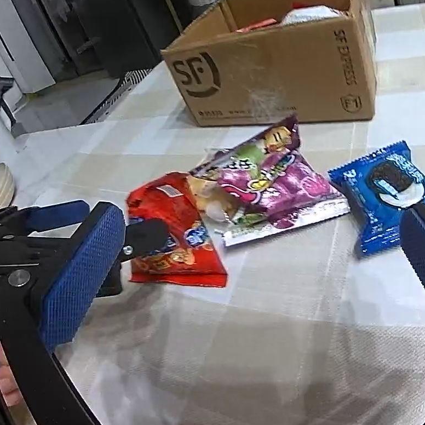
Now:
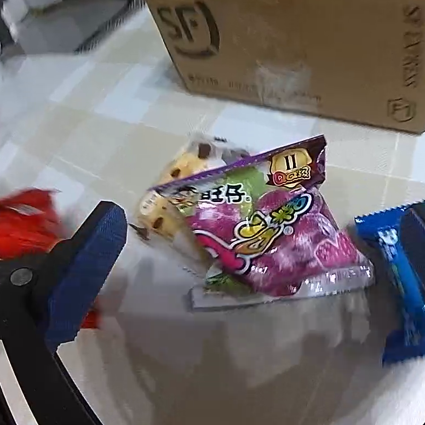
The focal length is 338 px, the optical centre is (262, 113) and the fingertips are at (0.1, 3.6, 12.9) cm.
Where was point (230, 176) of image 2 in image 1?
[240, 154]
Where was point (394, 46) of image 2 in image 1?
[334, 60]
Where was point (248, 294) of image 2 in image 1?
[263, 224]
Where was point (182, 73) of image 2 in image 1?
[193, 111]
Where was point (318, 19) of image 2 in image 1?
[283, 51]
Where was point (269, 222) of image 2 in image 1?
[270, 176]
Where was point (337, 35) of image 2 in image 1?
[297, 60]
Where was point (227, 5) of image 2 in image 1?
[222, 52]
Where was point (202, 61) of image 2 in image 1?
[208, 98]
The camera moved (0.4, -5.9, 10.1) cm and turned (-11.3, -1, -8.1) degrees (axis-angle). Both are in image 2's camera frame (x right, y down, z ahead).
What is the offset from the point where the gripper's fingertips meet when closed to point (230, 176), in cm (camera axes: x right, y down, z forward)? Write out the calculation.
Match in image 1: (240, 154)
Lens distortion: small
Corrected for the turn = (240, 154) rotated by (11.3, 1, 8.1) degrees = (245, 84)
Shift in y = 84 - 176 = -92 px
Pixels from centre = 84 - 113 = -29 px
Depth = (focal length × move down - pixels from centre × move ahead) / shift = (338 × (-5.9) - (-29) × 10.1) / (-92) = (-1994.2 - (-292.9)) / (-92) = -1701.3 / (-92) = 18.5 cm
Right of the camera = (x - centre x) × depth / focal length = (230 - 262) × 18.5 / 338 = -1.8 cm
Down from the camera = (y - centre y) × depth / focal length = (176 - 113) × 18.5 / 338 = 3.4 cm
Offset = (right, down, depth) - fingertips = (-1.8, 3.4, 18.5) - (0.1, 3.6, 12.9) = (-1.9, -0.2, 5.6) cm
Between the fingers? no
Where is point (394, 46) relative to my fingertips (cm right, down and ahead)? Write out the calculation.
Match in image 1: (334, 60)
Lens distortion: noticeable, but triangulation still works here
Corrected for the turn = (334, 60) rotated by (11.3, 1, 8.1) degrees = (356, 0)
Shift in y = 0 - 46 = -46 px
Pixels from centre = 0 - 113 = -113 px
Depth = (focal length × move down - pixels from centre × move ahead) / shift = (338 × (-5.9) - (-113) × 10.1) / (-46) = (-1994.2 - (-1141.3)) / (-46) = -852.9 / (-46) = 18.5 cm
Right of the camera ≈ 7.7 cm
Down from the camera ≈ -3.9 cm
Offset = (right, down, depth) - fingertips = (7.7, -3.9, 18.5) - (0.1, 3.6, 12.9) = (7.6, -7.5, 5.6) cm
Between the fingers? no
